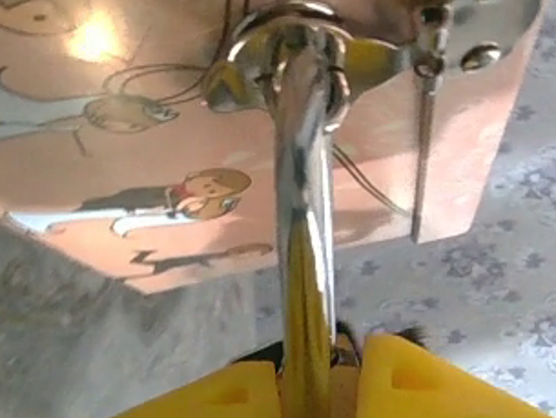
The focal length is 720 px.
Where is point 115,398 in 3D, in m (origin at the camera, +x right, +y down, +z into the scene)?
(-0.055, 0.064, 0.254)

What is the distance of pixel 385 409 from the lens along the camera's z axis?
7.8 cm

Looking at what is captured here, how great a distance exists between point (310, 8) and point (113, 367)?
0.638ft

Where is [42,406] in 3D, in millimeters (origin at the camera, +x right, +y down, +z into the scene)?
(-63, 53, 202)

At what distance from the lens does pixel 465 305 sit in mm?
575

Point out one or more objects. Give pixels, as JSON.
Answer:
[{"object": "hasp", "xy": [463, 24]}]

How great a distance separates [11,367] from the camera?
0.609 feet

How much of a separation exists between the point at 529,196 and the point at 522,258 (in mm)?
49

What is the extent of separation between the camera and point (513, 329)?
572 millimetres

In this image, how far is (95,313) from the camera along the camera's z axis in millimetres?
237

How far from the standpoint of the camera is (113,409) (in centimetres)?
25.1

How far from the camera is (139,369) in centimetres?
27.7

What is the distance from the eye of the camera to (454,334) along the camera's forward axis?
22.78 inches
